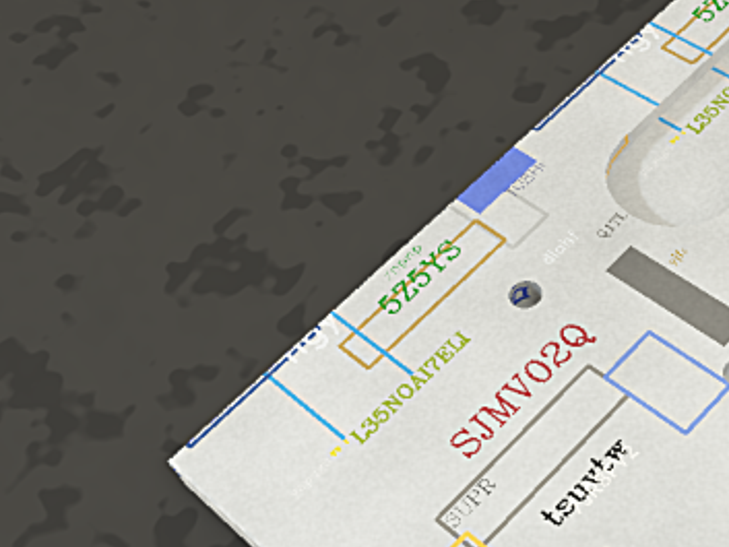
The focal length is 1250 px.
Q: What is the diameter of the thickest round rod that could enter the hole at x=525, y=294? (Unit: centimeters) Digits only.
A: 0.5
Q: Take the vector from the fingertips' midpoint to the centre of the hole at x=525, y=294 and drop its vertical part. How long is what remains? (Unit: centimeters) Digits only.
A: 7.4
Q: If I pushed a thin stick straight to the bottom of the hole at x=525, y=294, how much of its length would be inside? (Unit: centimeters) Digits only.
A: 0.6
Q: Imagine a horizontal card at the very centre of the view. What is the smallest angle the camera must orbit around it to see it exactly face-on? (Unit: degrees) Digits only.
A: 39
